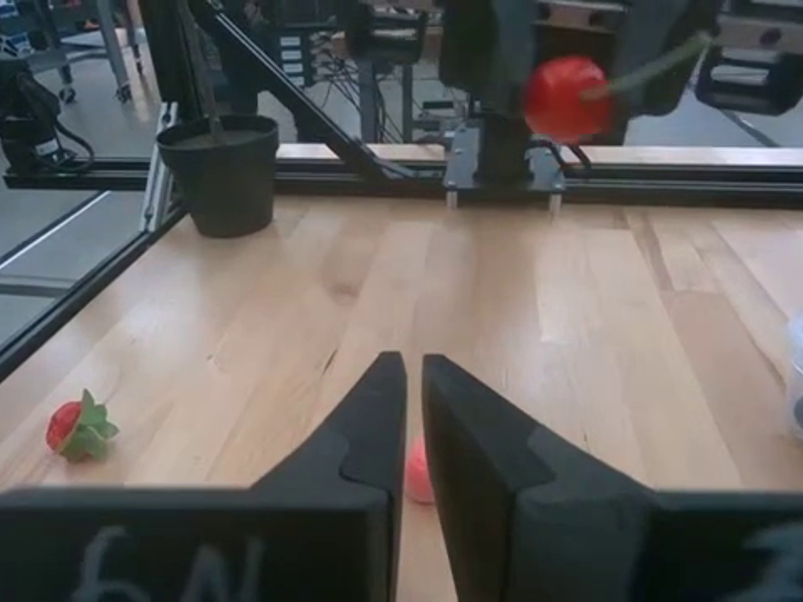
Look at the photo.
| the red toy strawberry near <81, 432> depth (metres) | 0.307 |
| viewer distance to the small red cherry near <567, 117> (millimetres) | 157 |
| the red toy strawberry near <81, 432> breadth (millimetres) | 38 |
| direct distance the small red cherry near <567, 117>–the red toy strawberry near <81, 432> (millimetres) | 296 |
